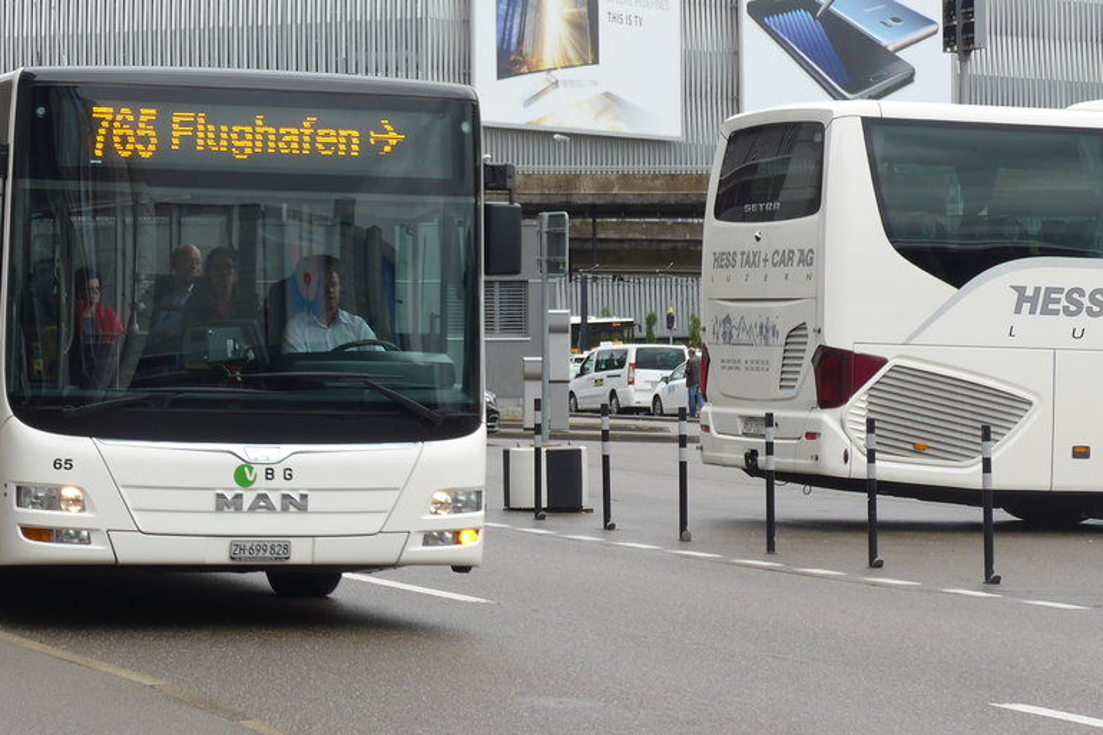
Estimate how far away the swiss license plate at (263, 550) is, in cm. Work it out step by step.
Edge pixels: (228, 551), (291, 551)
Actual span ≈ 30.6 cm
Apparent span = 291 − 228 = 63 px
Focal length ≈ 3960 px
Depth = focal length × actual span ÷ apparent span = 3960 × 30.6 ÷ 63 = 1923.4 cm
